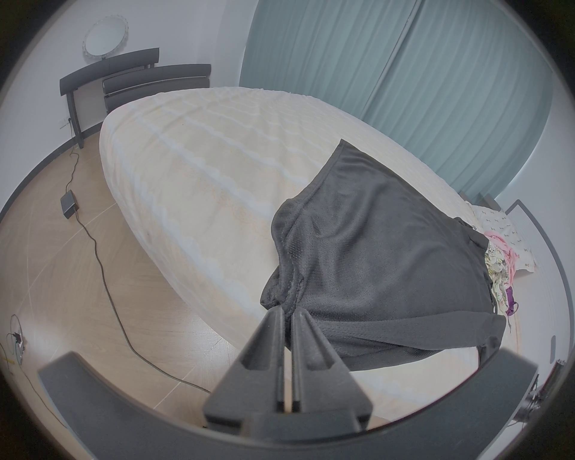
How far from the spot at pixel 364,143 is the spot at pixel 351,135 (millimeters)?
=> They're about 58 mm apart.
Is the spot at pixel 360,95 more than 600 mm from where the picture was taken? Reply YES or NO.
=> YES
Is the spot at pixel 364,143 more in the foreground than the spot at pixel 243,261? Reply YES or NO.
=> NO
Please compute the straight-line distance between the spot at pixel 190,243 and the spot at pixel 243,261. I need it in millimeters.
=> 53 mm
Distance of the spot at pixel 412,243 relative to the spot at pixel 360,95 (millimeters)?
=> That's roughly 1658 mm.
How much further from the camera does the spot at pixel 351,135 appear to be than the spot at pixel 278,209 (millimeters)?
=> 338 mm more distance.
